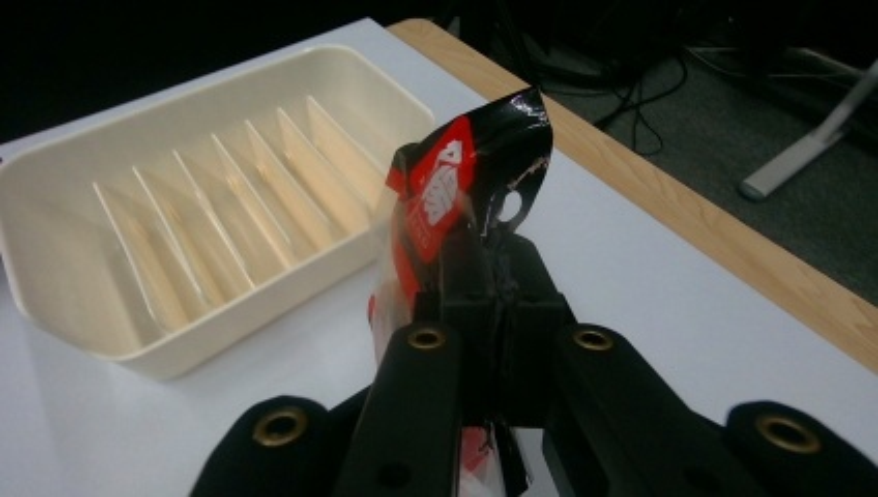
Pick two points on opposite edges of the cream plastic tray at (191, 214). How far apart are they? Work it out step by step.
Real size ≈ 16.3 cm
Opposite edges: (178, 91), (268, 320)
Size in the image = √((268 - 178)² + (320 - 91)²) = 246 px
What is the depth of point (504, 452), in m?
0.087
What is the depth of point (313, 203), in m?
0.332
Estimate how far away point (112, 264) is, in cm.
31.4
